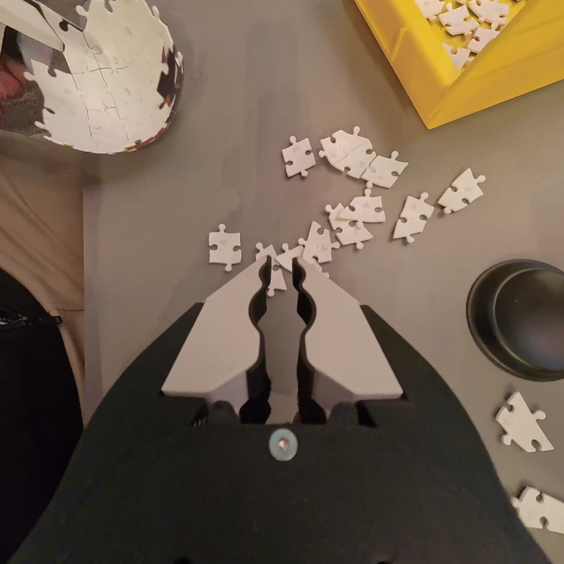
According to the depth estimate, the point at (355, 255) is 7.8 inches from the camera.
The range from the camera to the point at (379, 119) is 8.6 inches.
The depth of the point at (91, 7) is 7.4 inches.
